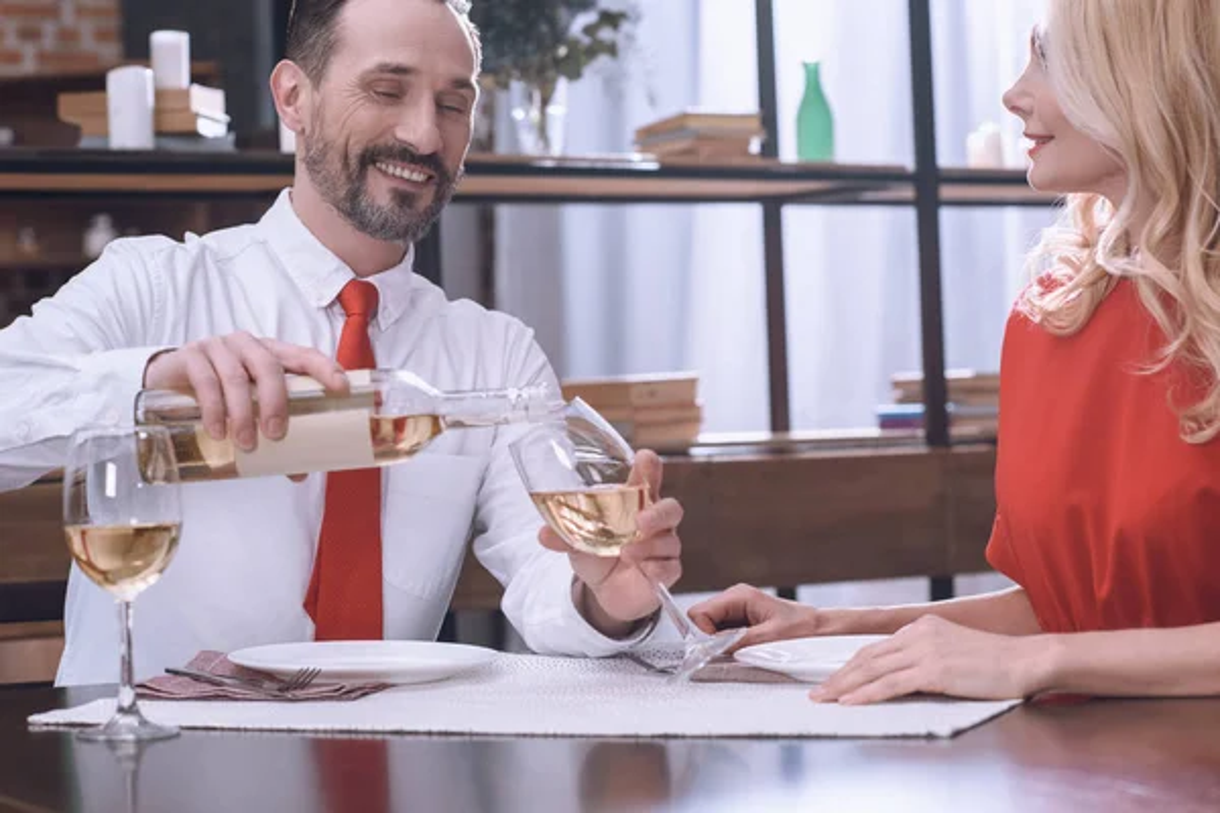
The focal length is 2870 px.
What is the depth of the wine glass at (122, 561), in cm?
203.2
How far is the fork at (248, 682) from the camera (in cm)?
223.4
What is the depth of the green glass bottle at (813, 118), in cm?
477.5
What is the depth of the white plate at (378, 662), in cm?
230.2
